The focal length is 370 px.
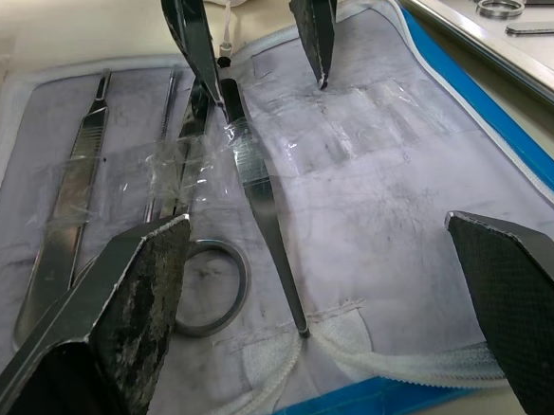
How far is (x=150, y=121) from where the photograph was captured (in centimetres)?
13.8

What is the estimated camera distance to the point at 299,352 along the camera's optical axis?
8.5 cm

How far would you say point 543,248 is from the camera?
0.068 m

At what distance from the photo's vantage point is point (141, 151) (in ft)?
0.415

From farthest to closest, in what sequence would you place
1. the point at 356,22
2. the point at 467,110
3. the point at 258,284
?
the point at 356,22 → the point at 467,110 → the point at 258,284

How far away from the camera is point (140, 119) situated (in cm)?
13.9

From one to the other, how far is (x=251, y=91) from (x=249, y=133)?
26 mm

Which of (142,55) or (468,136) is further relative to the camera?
(142,55)

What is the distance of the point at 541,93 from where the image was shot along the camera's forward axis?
0.129 m

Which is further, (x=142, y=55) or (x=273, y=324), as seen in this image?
(x=142, y=55)

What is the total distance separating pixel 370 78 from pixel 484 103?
42 mm

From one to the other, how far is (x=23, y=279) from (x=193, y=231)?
4.6 cm

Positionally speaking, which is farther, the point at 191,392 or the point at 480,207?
the point at 480,207

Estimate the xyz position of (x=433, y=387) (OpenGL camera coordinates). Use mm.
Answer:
(33, -38, -78)

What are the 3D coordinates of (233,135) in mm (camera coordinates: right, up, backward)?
(-15, 25, -127)

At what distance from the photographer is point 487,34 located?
5.96 inches

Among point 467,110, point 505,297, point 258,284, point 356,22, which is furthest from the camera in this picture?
point 356,22

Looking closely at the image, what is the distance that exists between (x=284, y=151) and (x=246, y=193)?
2.0 cm

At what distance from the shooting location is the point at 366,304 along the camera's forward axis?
0.297ft

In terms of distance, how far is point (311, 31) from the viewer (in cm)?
14.0

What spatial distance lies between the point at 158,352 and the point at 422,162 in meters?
0.088

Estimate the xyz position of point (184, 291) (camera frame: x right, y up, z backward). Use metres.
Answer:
(-0.024, -0.021, -0.097)
